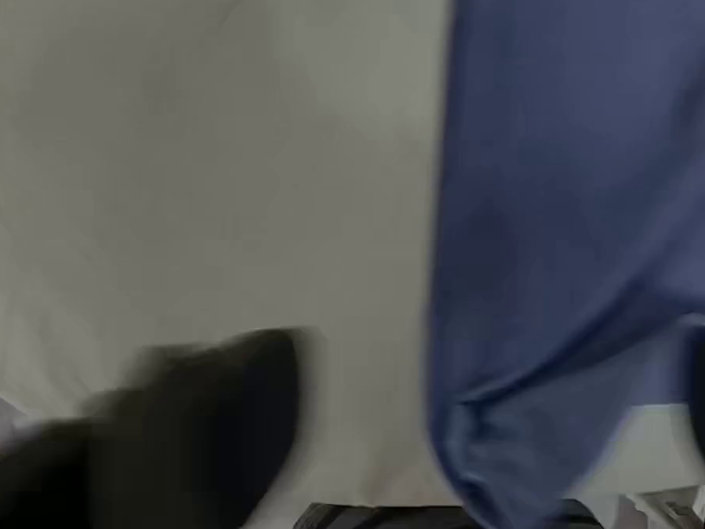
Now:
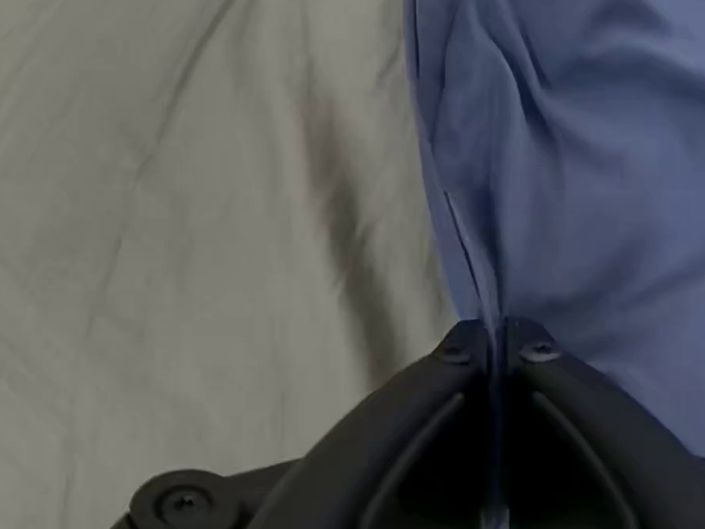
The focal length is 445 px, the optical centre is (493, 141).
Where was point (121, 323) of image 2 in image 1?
[253, 39]
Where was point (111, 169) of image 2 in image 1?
out of view
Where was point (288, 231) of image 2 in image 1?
out of view
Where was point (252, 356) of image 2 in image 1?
[364, 54]
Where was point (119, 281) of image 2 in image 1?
[254, 10]
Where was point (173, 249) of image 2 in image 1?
out of view
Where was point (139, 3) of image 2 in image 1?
out of view
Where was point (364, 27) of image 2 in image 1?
out of view
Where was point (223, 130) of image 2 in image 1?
out of view
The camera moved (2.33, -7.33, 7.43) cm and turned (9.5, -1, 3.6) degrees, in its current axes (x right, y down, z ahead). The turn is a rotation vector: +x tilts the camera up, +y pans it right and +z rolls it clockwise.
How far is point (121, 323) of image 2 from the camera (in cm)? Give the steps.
Match in image 1: (253, 39)
Lens distortion: too large to triangulate
Depth by eye ≈ 11.2 cm
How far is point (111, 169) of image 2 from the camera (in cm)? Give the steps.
Match in image 1: out of view, so can't triangulate
Depth by eye ≈ 13.2 cm
